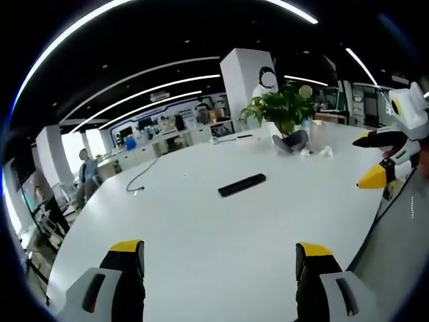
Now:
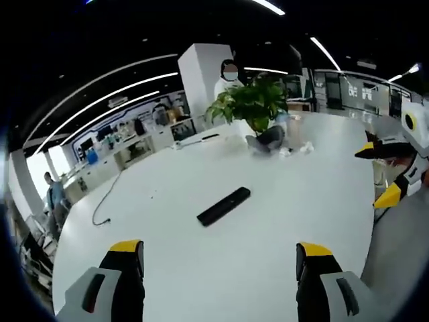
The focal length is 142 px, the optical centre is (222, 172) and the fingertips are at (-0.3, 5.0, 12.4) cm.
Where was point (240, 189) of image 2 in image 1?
[258, 175]
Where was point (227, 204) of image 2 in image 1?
[245, 184]
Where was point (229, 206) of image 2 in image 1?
[246, 185]
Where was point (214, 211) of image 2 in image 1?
[233, 187]
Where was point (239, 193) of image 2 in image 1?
[256, 177]
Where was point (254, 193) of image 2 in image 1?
[269, 179]
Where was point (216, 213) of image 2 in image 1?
[234, 188]
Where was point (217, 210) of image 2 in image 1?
[235, 187]
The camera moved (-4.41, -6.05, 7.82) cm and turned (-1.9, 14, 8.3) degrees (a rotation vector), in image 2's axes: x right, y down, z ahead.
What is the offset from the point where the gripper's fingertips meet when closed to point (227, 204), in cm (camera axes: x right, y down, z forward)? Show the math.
In image 1: (245, 184)
Lens distortion: small
With the camera's turn undone = (245, 184) rotated by (1.9, -14, -8.3) degrees = (211, 178)
Disparity in y = 178 - 204 = -26 px
Pixels from centre = 178 - 172 = 6 px
Depth = (focal length × move down - pixels from centre × move ahead) / disparity = (142 × (-6.05) - 6 × 7.82) / (-26) = (-859.1 - 46.92) / (-26) = -906.02 / (-26) = 34.8 cm
Right of the camera ≈ 1.3 cm
Down from the camera ≈ 8.0 cm
From the fingertips = (right, down, depth) - fingertips = (1.3, 8.0, 34.8) - (-0.3, 5.0, 12.4) = (1.6, 3.0, 22.4) cm
Between the fingers? no
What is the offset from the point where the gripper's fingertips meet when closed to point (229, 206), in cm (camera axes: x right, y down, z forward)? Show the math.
In image 1: (246, 185)
Lens distortion: small
With the camera's turn undone = (246, 185) rotated by (1.9, -14, -8.3) degrees = (212, 179)
Disparity in y = 179 - 206 = -27 px
Pixels from centre = 179 - 172 = 7 px
Depth = (focal length × move down - pixels from centre × move ahead) / disparity = (142 × (-6.05) - 7 × 7.82) / (-27) = (-859.1 - 54.74) / (-27) = -913.84 / (-27) = 33.8 cm
Right of the camera ≈ 1.8 cm
Down from the camera ≈ 8.3 cm
From the fingertips = (right, down, depth) - fingertips = (1.8, 8.3, 33.8) - (-0.3, 5.0, 12.4) = (2.1, 3.3, 21.4) cm
Between the fingers? no
